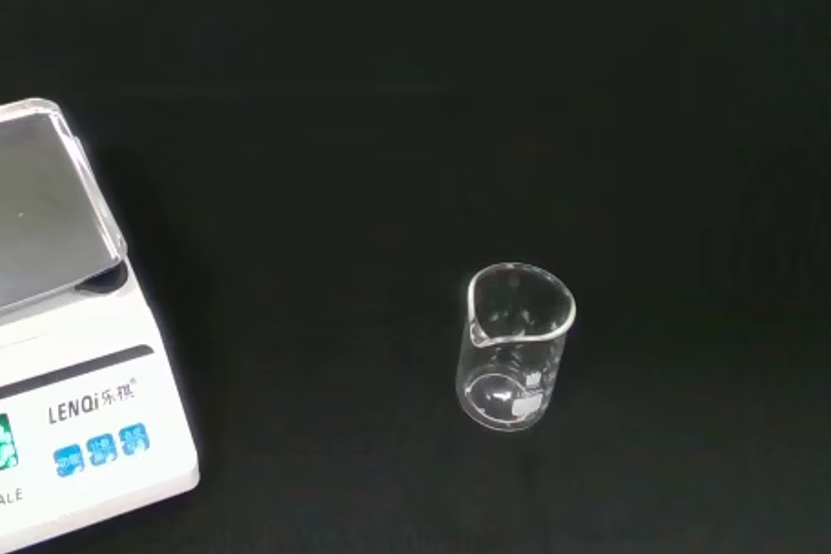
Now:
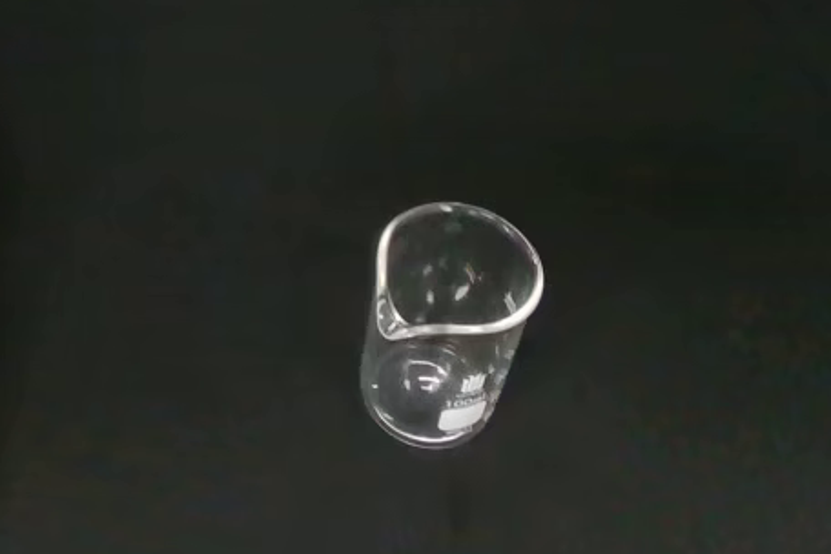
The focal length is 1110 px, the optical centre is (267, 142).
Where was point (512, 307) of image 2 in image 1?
[556, 326]
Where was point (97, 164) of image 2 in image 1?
[260, 249]
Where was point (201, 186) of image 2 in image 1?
[334, 262]
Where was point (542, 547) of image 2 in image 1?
[585, 490]
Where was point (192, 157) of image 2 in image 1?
[325, 243]
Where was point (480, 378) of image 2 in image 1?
[537, 375]
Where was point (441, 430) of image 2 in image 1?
[514, 415]
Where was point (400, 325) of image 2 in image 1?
[484, 338]
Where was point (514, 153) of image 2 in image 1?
[553, 236]
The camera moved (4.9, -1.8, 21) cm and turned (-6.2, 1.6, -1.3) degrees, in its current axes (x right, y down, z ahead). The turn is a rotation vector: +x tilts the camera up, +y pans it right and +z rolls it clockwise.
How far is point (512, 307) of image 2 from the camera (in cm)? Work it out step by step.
Match in image 1: (556, 326)
Lens distortion: small
Corrected for the turn = (556, 326) rotated by (6.2, -1.6, 1.3) degrees = (517, 209)
Shift in y = 209 - 307 = -98 px
Pixels from centre = 209 - 142 = 67 px
Depth = (focal length * move down - pixels from centre * move ahead) / shift = (1110 * (-1.8) - 67 * 21) / (-98) = (-1998 - 1407) / (-98) = -3405 / (-98) = 34.7 cm
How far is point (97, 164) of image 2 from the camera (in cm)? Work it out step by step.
Match in image 1: (260, 249)
Lens distortion: small
Corrected for the turn = (260, 249) rotated by (6.2, -1.6, 1.3) degrees = (228, 128)
Shift in x = 228 - 97 = 131 px
Pixels from centre = 228 - 267 = -39 px
Depth = (focal length * move right - pixels from centre * move ahead) / shift = (1110 * 4.9 - (-39) * 21) / 131 = (5439 - (-819)) / 131 = 6258 / 131 = 47.8 cm
